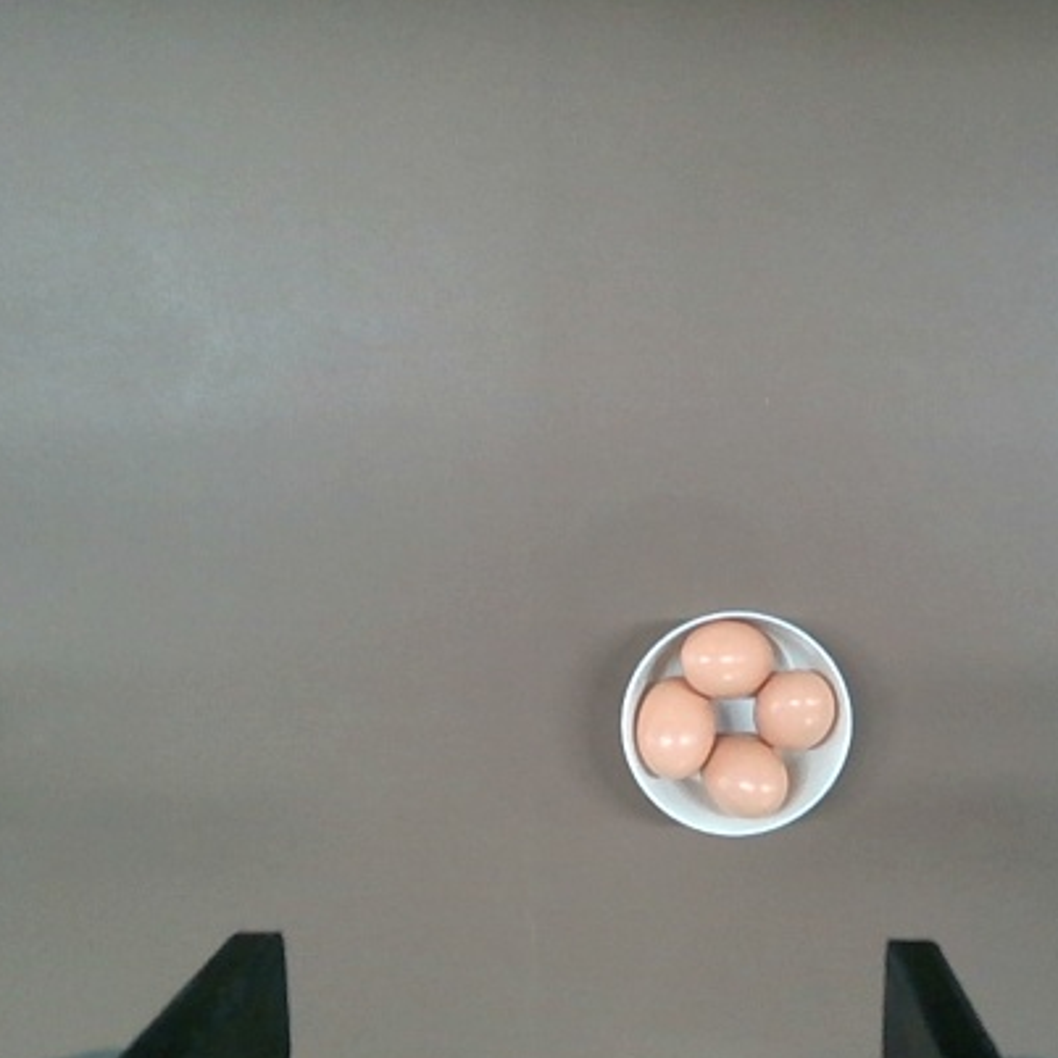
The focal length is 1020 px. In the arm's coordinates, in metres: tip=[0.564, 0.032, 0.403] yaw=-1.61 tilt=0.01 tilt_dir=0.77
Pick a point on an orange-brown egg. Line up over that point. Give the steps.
Orange-brown egg: pixel (675, 719)
Spot straight below the gripper: (642, 620)
Error right in the image: about 0.017 m
Error up in the image: about -0.048 m
Image right, in the arm's axes = (cos(yaw), sin(yaw)) = (cos(-1.61), sin(-1.61)) = (-0.039, -0.999)
Image up, in the arm's axes = (-sin(yaw), cos(yaw)) = (0.999, -0.039)
Move = error right * image right + error up * image up = 0.017 * (-0.039, -0.999) + (-0.048) * (0.999, -0.039) = (-0.049, -0.015) m
Target = tip + move = (0.564, 0.032) + (-0.049, -0.015) = (0.515, 0.017) m
Length of the move = sqrt((-0.049)^2 + (-0.015)^2) = 0.051 m
Lined up already (within 0.02 m)? 0.051 >= 0.02, so no
